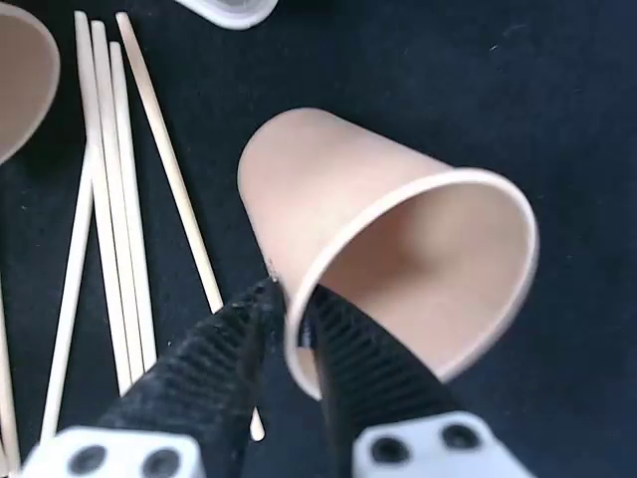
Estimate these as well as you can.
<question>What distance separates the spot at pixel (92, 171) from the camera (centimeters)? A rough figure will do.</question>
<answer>19 cm</answer>
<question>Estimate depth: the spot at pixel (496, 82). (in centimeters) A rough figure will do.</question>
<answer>20 cm</answer>
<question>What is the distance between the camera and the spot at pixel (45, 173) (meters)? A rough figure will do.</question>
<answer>0.19 m</answer>
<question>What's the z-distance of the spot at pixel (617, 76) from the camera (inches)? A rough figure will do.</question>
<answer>8 in</answer>
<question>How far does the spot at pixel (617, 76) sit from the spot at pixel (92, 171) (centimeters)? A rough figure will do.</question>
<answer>24 cm</answer>
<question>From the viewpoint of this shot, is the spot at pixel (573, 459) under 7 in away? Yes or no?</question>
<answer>no</answer>
